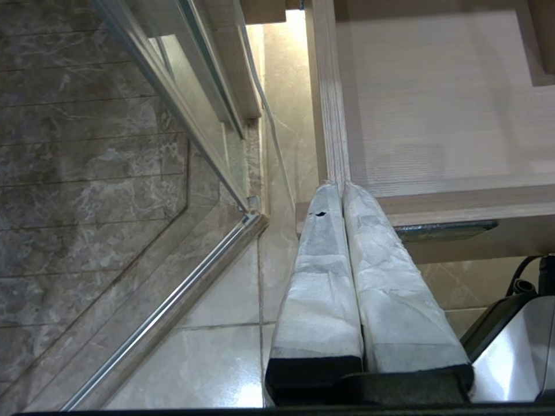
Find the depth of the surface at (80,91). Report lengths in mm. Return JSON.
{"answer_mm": 675}
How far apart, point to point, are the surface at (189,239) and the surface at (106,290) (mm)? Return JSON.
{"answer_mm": 143}
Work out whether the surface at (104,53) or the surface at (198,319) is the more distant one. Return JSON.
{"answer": "surface at (104,53)"}
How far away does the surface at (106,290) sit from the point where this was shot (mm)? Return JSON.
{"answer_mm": 571}
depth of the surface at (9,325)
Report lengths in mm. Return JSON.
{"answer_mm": 568}
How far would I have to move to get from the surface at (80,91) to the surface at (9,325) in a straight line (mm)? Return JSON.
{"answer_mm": 393}
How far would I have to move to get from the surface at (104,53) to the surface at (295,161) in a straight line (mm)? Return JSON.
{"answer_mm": 397}
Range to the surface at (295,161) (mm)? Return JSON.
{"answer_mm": 642}
